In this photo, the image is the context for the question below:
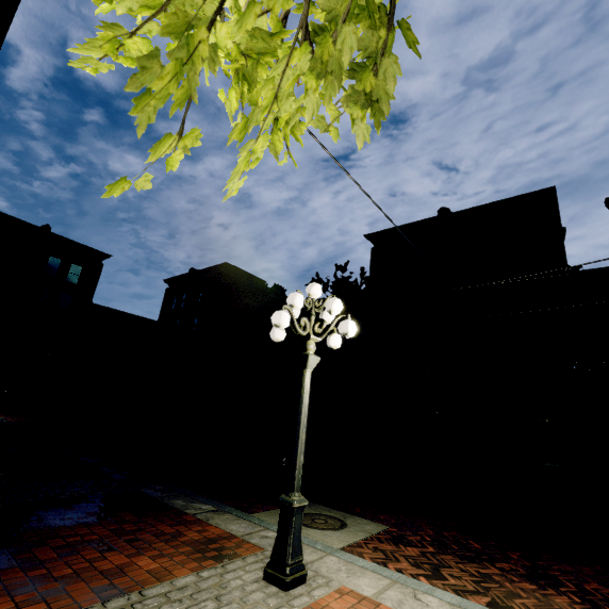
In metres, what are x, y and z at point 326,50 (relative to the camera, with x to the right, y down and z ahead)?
(0.07, -0.80, 1.05)

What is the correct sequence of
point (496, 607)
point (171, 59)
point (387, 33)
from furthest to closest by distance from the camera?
point (496, 607)
point (387, 33)
point (171, 59)

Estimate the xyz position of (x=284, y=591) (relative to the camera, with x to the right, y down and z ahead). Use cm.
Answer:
(-21, 311, 379)

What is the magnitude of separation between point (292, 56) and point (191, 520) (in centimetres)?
673

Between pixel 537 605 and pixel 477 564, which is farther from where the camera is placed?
pixel 477 564

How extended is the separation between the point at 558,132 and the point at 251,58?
326ft

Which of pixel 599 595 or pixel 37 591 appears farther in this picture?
pixel 599 595

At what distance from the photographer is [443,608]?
3785 millimetres

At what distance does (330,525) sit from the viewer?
21.7 feet

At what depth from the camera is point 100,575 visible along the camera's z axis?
3789mm

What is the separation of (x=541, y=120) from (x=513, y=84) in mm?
10896

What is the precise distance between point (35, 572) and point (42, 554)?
0.48 metres

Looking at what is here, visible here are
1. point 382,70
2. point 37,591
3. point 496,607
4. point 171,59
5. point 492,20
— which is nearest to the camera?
point 171,59

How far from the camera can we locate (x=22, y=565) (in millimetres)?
3833

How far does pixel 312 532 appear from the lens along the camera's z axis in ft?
20.0

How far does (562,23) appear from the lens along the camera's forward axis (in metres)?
69.3

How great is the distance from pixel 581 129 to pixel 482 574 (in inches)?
3784

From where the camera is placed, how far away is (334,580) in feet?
13.6

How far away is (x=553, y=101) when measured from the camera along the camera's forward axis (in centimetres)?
7370

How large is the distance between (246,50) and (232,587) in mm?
4763

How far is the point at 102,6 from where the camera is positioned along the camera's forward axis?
100 cm

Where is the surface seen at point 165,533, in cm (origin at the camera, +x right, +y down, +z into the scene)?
(-204, 336, 512)
